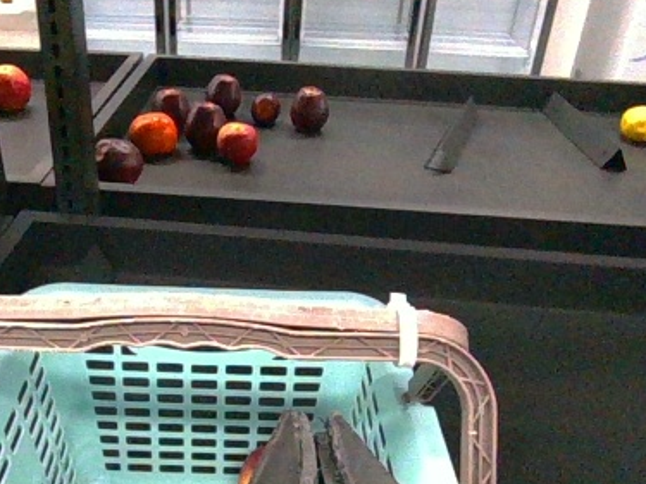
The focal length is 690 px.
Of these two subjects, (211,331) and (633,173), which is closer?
(211,331)

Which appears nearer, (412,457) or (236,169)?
(412,457)

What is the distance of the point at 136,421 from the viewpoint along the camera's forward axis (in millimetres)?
549

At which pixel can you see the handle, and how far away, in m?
(181,328), 0.298 m

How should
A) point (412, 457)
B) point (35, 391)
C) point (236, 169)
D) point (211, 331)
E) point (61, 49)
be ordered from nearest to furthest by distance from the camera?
point (211, 331) < point (412, 457) < point (35, 391) < point (61, 49) < point (236, 169)

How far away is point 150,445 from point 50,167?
0.62 meters

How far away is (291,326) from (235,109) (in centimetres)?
121.6

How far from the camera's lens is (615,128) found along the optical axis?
1.58 meters

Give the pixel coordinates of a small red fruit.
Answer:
[252,467]

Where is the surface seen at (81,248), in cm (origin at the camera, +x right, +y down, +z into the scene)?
(-31.3, 0.9, 86.6)

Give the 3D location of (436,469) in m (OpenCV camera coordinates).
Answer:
(0.061, 0.124, 0.375)

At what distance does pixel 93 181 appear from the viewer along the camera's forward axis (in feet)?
2.97

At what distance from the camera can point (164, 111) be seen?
134.9 centimetres

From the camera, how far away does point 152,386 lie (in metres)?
0.54

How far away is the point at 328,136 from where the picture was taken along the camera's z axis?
143.0 cm

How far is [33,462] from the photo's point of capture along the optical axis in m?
0.46

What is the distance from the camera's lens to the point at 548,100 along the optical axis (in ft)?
5.37

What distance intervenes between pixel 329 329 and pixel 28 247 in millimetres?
643

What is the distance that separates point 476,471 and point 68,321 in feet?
0.64
